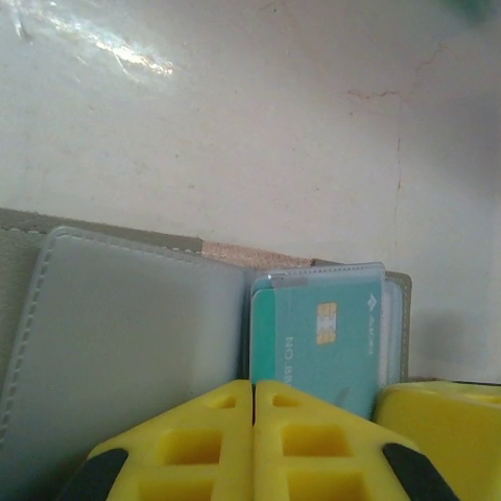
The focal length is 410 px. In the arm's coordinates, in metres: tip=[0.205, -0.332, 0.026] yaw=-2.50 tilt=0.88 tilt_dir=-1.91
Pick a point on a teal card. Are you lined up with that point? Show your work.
Teal card: at (326, 344)
Spot straight below the gripper: (217, 389)
Error right in the image ≈ 0.027 m
Error up in the image ≈ 0.008 m
Image right, in the arm's axes = (cos(yaw), sin(yaw)) = (cos(-2.50), sin(-2.50)) = (-0.801, -0.598)
Image up, in the arm's axes = (-sin(yaw), cos(yaw)) = (0.598, -0.801)
Move = error right × image right + error up × image up = 0.027 × (-0.801, -0.598) + 0.008 × (0.598, -0.801) = (-0.017, -0.023) m
New position = tip + move = (0.205, -0.332) + (-0.017, -0.023) = (0.188, -0.355) m
Distance to move = √((-0.017)² + (-0.023)²) = 0.029 m
Lined up (within 0.02 m)? 0.029 ≥ 0.02, so no
